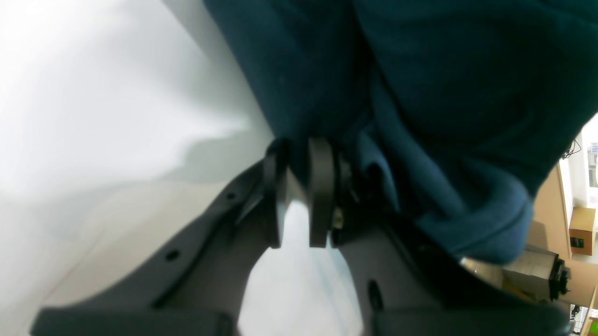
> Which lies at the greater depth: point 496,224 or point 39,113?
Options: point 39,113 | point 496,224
point 496,224
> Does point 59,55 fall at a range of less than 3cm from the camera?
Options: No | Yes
No
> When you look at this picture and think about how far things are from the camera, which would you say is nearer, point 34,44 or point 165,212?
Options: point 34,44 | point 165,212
point 34,44
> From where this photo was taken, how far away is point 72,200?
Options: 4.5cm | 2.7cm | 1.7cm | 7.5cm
7.5cm
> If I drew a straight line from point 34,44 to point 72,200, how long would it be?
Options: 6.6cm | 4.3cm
4.3cm
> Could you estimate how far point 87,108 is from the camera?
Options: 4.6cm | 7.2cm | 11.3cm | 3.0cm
7.2cm
